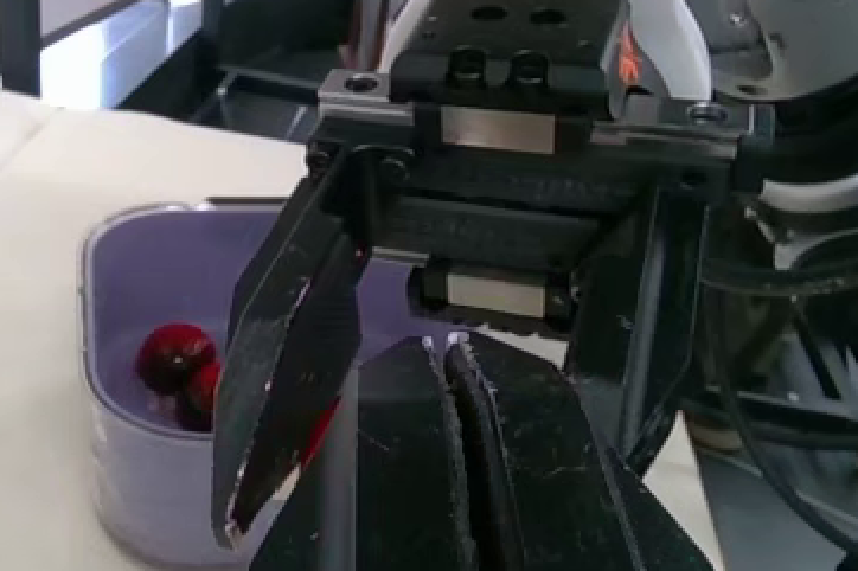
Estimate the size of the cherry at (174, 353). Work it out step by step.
Actual span: about 3.0 cm
Opposite edges: (145, 381), (201, 329)
Span in the image = sqrt((201 - 145)^2 + (381 - 329)^2) = 76 px
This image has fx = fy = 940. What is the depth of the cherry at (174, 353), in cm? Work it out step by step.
Distance = focal length * actual span / span in the image = 940 * 3.0 / 76 = 37.1 cm
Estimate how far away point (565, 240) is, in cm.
16.0
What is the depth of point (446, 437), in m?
0.073
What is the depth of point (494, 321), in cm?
17.3
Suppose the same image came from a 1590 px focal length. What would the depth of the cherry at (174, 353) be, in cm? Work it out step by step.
Distance = focal length * actual span / span in the image = 1590 * 3.0 / 76 = 62.8 cm
